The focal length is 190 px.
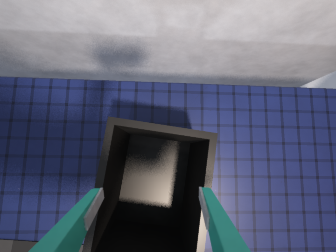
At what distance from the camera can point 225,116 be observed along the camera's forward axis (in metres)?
0.219

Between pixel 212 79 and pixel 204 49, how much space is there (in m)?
0.181

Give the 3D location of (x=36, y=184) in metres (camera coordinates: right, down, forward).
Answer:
(-0.136, 0.061, 0.198)

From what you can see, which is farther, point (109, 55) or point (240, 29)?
point (109, 55)

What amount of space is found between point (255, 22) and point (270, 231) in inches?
12.42

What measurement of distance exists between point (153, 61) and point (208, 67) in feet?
0.487

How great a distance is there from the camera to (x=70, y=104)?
211 mm

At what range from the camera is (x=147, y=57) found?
1.487ft

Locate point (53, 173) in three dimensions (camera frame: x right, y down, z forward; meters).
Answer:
(-0.120, 0.050, 0.201)

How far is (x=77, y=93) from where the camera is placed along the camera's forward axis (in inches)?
8.37

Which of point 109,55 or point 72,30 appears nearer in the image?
point 72,30

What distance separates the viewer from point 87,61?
478 mm

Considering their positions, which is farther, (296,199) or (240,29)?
(240,29)

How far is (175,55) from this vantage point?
44.2 centimetres

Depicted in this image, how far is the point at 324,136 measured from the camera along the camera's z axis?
0.223m

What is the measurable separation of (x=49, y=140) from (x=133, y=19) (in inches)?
9.37

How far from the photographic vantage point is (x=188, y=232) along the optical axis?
155 mm

